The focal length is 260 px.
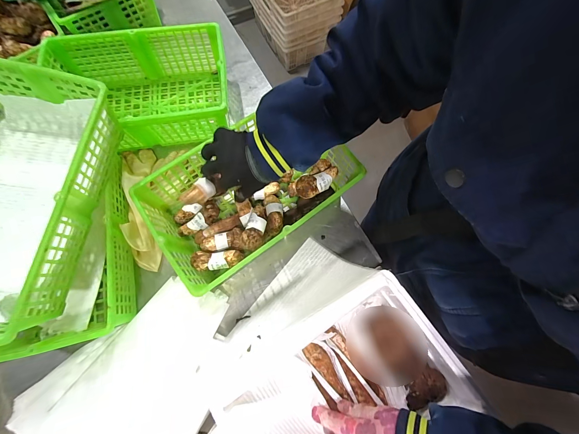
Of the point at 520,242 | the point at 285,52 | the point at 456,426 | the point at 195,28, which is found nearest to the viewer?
the point at 520,242

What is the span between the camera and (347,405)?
14.08 inches

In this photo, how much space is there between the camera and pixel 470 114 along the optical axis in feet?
0.523

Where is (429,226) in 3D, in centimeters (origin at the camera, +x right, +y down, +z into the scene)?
(17.7, 1.2, 33.4)

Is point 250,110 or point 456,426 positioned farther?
point 250,110

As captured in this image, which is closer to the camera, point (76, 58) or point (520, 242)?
point (520, 242)

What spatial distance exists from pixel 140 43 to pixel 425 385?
2.547 ft

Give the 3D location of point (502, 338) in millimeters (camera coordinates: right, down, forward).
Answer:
(224, 129, 279)

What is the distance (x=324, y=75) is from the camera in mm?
323

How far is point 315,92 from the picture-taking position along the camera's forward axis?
1.038ft

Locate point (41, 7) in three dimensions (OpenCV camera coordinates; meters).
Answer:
(-0.485, -0.409, 0.518)

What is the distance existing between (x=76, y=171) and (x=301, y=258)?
0.366 meters

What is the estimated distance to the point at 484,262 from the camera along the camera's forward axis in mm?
273

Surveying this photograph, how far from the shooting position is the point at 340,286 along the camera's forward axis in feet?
1.371

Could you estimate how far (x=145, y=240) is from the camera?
469mm

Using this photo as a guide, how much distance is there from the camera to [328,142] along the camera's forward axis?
1.164 ft

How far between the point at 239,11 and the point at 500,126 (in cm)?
180.2

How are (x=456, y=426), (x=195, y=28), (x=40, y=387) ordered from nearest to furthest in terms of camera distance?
(x=456, y=426), (x=40, y=387), (x=195, y=28)

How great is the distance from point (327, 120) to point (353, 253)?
0.272 metres

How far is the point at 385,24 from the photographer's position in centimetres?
25.0

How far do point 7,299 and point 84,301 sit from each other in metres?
0.148

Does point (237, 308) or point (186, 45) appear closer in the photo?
point (237, 308)

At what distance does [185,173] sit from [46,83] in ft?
0.718
